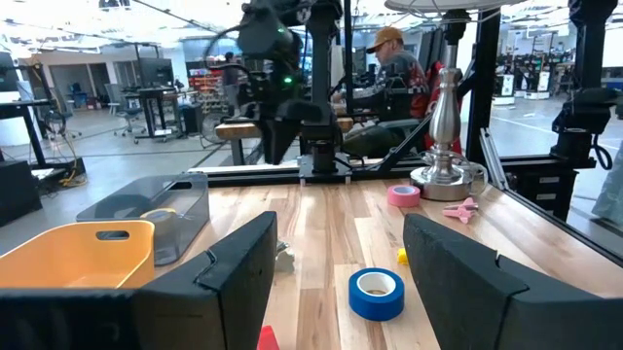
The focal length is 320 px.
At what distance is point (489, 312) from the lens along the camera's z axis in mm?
64

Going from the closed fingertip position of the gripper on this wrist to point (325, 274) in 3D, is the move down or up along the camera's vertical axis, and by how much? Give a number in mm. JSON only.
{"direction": "down", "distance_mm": 119}

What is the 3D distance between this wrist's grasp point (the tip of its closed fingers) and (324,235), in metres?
0.451

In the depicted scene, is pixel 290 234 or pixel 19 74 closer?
pixel 290 234

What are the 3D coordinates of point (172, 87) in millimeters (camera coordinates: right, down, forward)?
(-2071, -1334, 4603)

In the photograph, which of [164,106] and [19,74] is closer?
[19,74]

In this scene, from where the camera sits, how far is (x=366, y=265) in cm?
46.1

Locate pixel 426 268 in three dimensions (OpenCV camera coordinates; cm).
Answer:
(3.2, 2.6, 8.9)

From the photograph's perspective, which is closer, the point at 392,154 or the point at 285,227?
the point at 285,227

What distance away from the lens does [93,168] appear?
143.72 inches

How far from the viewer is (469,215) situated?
0.572 metres

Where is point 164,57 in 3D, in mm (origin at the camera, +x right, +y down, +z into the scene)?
(-2186, -1763, 4596)

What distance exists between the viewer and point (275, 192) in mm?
758

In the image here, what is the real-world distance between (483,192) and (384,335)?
0.474 metres

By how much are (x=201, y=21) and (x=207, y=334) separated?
519.1 centimetres

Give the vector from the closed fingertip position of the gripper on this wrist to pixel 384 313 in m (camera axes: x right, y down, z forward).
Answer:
(0.071, 0.136, 0.248)

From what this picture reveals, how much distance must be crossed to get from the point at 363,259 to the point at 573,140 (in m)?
0.669

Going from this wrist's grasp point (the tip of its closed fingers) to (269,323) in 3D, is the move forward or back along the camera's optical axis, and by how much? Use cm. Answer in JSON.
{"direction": "forward", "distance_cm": 25.4}

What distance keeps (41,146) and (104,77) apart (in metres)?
1.625

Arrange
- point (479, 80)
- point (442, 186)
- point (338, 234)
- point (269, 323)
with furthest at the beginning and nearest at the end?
point (479, 80), point (442, 186), point (338, 234), point (269, 323)

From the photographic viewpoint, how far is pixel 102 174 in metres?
3.402

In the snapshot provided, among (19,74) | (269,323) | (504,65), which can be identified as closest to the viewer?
(269,323)

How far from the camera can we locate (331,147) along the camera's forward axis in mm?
782

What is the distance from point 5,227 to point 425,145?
3.093 meters

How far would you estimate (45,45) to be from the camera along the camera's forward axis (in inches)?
171.78

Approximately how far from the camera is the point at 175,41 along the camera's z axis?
4533 millimetres

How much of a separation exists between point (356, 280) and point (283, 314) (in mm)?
97
